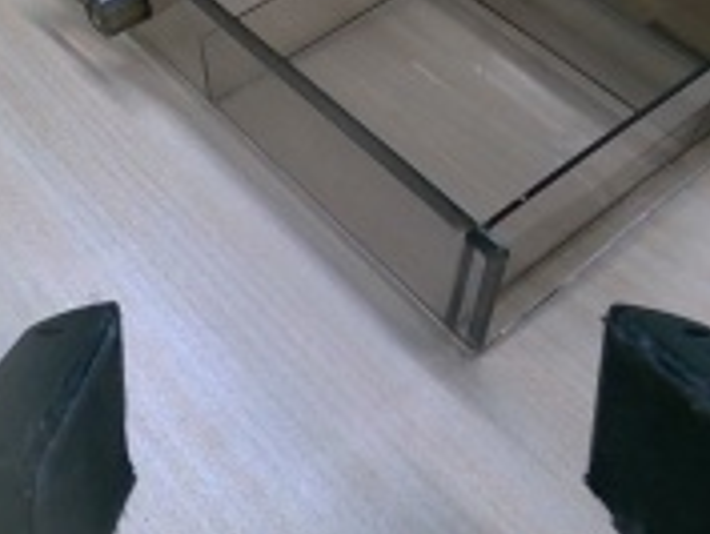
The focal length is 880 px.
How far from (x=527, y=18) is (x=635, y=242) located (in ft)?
0.209

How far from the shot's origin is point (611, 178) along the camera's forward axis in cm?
15.8

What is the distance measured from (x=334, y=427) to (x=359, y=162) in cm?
4.4

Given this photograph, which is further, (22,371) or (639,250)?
(639,250)

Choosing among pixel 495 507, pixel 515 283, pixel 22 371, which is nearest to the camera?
pixel 22 371

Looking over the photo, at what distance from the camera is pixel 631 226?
6.74 inches

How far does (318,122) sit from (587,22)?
0.282 ft

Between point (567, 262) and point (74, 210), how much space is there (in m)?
0.094

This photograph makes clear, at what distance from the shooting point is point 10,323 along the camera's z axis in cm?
15.2

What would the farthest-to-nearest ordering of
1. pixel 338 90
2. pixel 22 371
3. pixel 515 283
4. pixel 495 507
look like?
pixel 338 90 > pixel 515 283 > pixel 495 507 > pixel 22 371

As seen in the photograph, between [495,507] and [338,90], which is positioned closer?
[495,507]

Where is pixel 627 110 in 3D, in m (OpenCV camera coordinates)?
(0.056, -0.032, 0.189)

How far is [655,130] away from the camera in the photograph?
157 millimetres

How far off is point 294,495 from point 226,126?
8.2 cm

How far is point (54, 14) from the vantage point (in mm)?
200

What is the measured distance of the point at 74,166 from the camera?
6.84 inches

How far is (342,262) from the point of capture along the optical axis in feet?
0.536

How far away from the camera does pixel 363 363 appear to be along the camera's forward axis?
0.496ft

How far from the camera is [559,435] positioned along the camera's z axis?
145 mm

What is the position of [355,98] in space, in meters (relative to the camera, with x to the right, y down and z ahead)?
(0.000, -0.036, 0.188)

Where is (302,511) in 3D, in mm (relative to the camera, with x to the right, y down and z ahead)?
(-8, 39, 135)

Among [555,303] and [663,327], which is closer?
[663,327]
